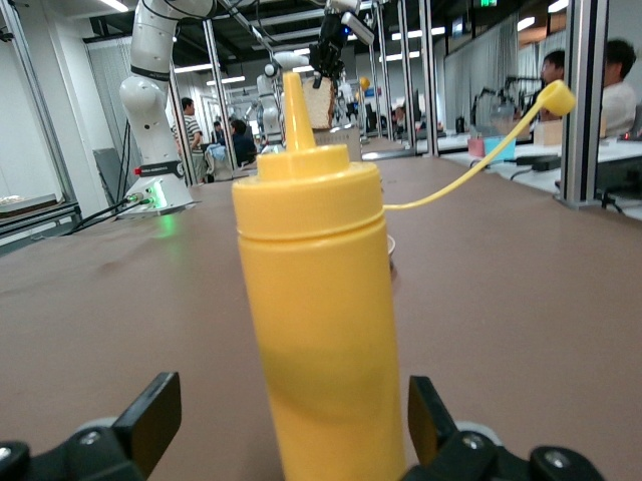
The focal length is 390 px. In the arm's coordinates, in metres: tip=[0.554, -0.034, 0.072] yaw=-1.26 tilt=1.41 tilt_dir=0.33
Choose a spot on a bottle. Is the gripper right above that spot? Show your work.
Bottle: pixel (316, 302)
Spot straight below the gripper: (297, 383)
Error right in the picture ≈ 0.014 m
Error up in the picture ≈ -0.012 m (as if seen from straight overhead; perspective puts the point's pixel above the landing spot)
Picture right, in the arm's axes = (cos(yaw), sin(yaw)) = (cos(-1.26), sin(-1.26)) = (0.306, -0.952)
Picture up, in the arm's axes = (-sin(yaw), cos(yaw)) = (0.952, 0.306)
Move = error right × picture right + error up × picture up = 0.014 × (0.306, -0.952) + (-0.012) × (0.952, 0.306) = (-0.007, -0.017) m
New position = tip + move = (0.554, -0.034) + (-0.007, -0.017) = (0.547, -0.051) m
Distance to move = √((-0.007)² + (-0.017)²) = 0.018 m
Lined up (within 0.02 m)? 0.018 < 0.02, so yes
